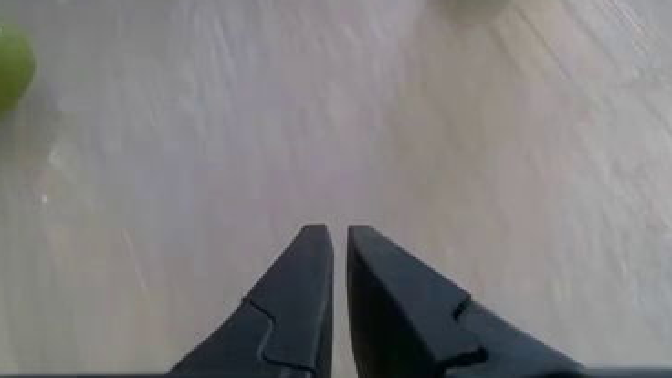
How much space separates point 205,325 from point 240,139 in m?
0.07

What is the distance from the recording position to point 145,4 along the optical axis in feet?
0.74

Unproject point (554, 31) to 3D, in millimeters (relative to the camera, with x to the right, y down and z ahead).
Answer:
(94, -68, 260)

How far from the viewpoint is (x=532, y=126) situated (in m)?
0.24

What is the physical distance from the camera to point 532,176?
0.23 meters

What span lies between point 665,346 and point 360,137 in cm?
12.3

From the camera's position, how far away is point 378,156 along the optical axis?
0.22 metres

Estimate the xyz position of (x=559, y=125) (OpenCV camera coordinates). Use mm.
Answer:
(87, -26, 239)

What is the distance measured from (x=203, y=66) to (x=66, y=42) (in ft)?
0.17

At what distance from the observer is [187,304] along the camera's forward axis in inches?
7.18

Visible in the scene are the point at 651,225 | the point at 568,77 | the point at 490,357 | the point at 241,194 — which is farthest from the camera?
the point at 568,77

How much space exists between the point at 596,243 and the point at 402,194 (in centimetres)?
7.2

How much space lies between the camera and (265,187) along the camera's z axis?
0.20 metres

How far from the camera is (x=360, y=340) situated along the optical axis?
0.304 feet

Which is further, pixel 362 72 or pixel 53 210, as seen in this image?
pixel 362 72

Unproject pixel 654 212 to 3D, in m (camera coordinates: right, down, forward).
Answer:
(0.118, 0.008, 0.230)

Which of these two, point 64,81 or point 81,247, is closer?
point 81,247

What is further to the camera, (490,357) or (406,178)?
(406,178)

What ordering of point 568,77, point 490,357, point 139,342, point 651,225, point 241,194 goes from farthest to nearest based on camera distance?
point 568,77 > point 651,225 > point 241,194 > point 139,342 > point 490,357

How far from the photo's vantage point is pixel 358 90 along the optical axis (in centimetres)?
22.7

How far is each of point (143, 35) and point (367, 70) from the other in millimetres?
88

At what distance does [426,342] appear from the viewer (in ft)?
0.22

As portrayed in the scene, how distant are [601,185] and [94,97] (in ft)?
0.62
